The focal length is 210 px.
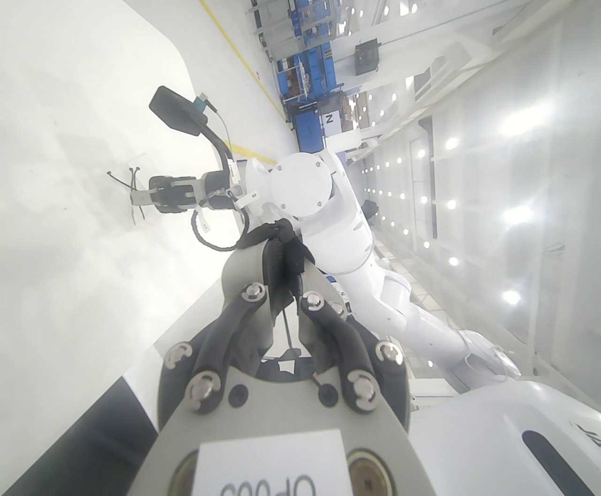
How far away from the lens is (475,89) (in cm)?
431.3

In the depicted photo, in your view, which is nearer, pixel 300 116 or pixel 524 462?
pixel 524 462

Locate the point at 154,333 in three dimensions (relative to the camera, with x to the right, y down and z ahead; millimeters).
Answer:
(-229, 149, 357)

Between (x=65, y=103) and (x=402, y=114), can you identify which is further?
(x=402, y=114)

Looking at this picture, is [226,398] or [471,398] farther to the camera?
[471,398]

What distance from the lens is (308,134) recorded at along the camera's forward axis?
533.2 centimetres

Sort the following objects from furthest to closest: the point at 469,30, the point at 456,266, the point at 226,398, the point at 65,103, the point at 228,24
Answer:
the point at 456,266 > the point at 469,30 > the point at 228,24 > the point at 65,103 > the point at 226,398

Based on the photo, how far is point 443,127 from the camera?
5.10m

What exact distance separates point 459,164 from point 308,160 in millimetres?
6313

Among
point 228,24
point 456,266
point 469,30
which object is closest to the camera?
point 228,24

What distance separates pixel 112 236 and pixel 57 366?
0.17m

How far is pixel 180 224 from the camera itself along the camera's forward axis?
458mm

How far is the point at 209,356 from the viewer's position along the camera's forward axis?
0.07 m

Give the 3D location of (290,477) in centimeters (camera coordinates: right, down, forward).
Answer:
(0.0, 5.1, 4.6)

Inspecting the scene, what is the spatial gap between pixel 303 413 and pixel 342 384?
0.55 inches

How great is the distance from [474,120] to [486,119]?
0.23 metres

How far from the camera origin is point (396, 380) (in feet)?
0.21

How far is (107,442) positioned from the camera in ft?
1.75

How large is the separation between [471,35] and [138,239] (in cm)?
650.0

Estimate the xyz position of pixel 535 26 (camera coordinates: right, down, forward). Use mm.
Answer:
(3995, -3570, 3381)

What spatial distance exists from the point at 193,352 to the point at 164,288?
0.37 m

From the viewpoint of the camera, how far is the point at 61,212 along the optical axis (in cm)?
26.1

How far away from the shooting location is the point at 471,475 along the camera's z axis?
10.25 inches
